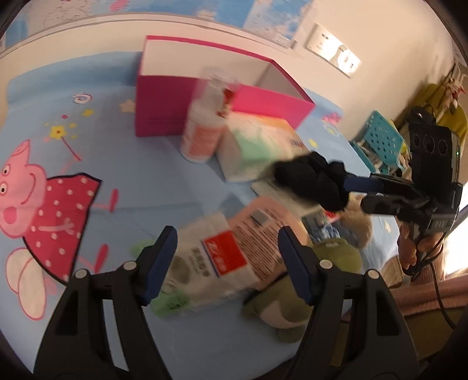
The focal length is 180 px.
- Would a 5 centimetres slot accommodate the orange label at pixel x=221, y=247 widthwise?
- Yes.
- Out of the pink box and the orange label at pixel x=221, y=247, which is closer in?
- The orange label.
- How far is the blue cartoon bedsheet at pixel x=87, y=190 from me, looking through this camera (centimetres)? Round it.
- Roughly 15 centimetres.
